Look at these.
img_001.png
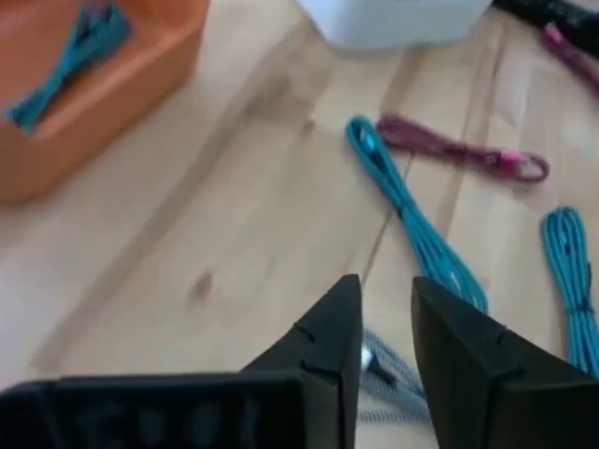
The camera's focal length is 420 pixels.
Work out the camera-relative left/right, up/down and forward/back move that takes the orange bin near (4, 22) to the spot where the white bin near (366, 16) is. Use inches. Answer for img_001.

right: 9.5, up: 1.5, forward: 2.8

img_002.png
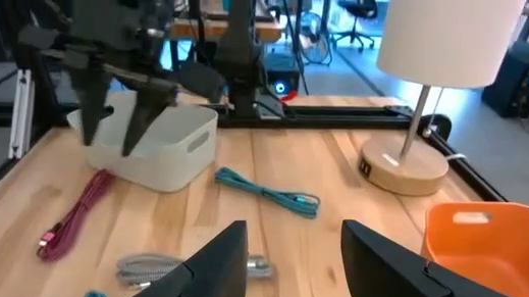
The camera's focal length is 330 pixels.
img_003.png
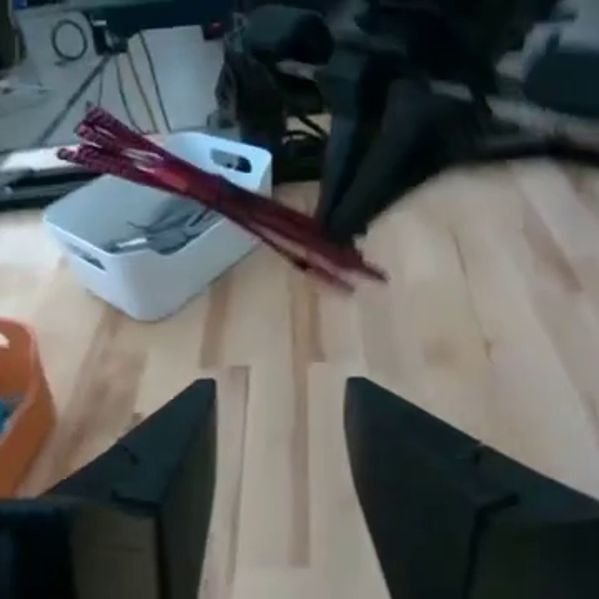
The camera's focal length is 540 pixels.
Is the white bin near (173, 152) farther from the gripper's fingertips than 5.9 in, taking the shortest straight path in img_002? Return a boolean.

True

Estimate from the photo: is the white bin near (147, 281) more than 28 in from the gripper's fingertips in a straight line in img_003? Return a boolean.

False

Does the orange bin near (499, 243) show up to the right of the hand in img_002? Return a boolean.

True

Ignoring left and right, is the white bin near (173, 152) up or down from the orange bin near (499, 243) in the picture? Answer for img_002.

up

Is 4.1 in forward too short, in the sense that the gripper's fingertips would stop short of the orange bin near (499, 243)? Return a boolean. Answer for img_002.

True

